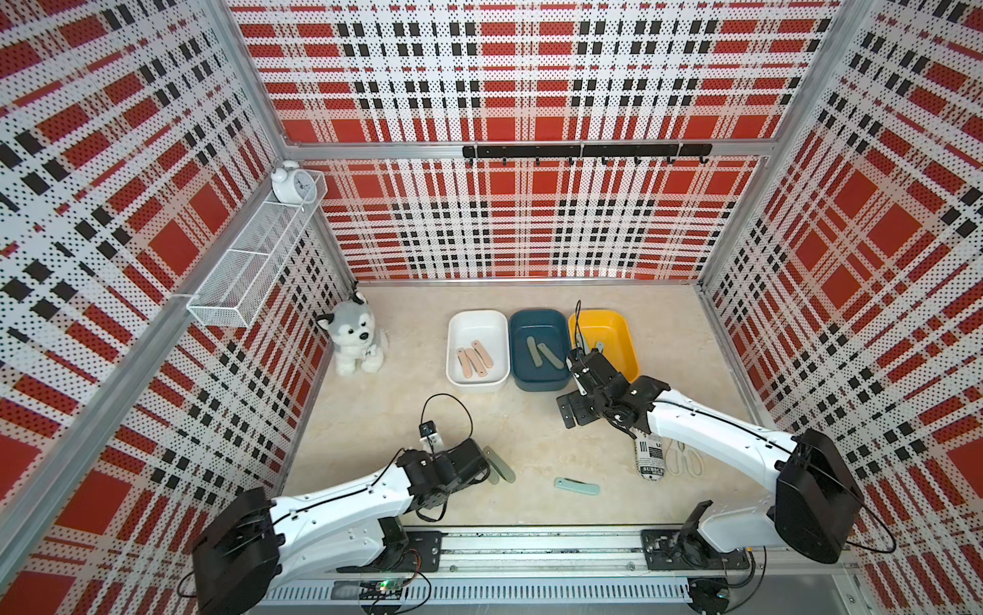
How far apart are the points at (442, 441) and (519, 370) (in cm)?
30.8
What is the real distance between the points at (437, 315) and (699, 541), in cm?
85.3
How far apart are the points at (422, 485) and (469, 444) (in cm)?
11.0
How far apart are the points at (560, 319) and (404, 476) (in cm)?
63.0
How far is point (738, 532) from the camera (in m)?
0.563
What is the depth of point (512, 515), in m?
0.796
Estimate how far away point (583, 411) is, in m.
0.759
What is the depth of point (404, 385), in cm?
100.8
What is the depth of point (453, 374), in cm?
100.9
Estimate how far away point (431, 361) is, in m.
1.045
